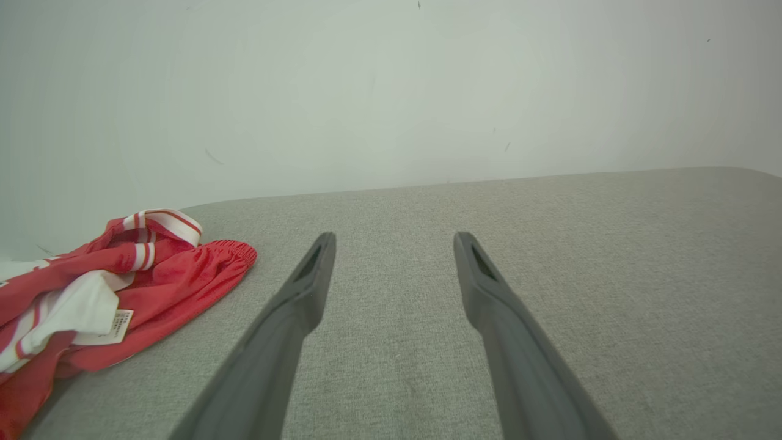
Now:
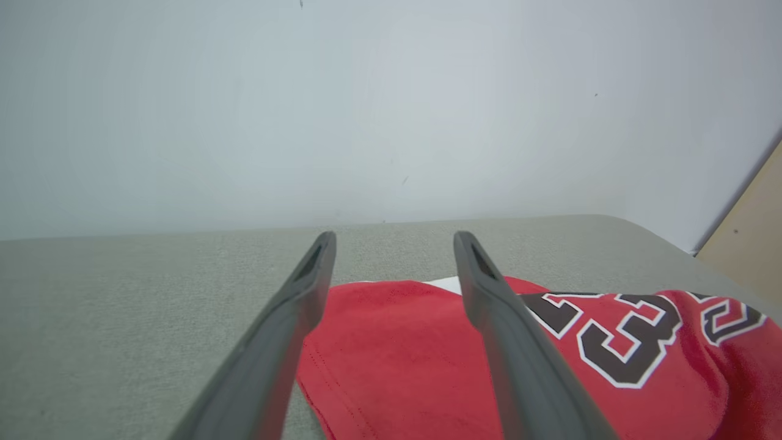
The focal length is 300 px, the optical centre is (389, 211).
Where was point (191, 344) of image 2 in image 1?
[380, 240]
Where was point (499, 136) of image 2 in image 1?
[605, 85]
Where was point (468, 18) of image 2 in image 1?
out of view
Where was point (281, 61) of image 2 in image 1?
[400, 52]
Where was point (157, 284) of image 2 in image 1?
[346, 213]
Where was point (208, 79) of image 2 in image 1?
[348, 77]
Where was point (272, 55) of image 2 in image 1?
[393, 49]
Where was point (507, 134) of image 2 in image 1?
[614, 81]
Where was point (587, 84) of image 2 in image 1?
[701, 15]
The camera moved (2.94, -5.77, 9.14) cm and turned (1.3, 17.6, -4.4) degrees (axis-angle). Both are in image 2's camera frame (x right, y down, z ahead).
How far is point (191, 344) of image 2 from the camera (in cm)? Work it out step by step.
In image 1: (380, 240)
Lens distortion: small
With the camera's turn undone = (380, 240) rotated by (-1.3, -17.6, 4.4) degrees = (281, 244)
Shift in y = 244 - 344 = -100 px
Pixels from centre = 244 - 211 = 33 px
Depth = (focal length * move down - pixels from centre * move ahead) / shift = (300 * (-5.77) - 33 * 9.14) / (-100) = (-1731 - 301.62) / (-100) = -2032.62 / (-100) = 20.3 cm
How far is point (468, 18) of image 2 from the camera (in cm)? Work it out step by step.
In image 1: out of view, so can't triangulate
Depth ≈ 43.7 cm
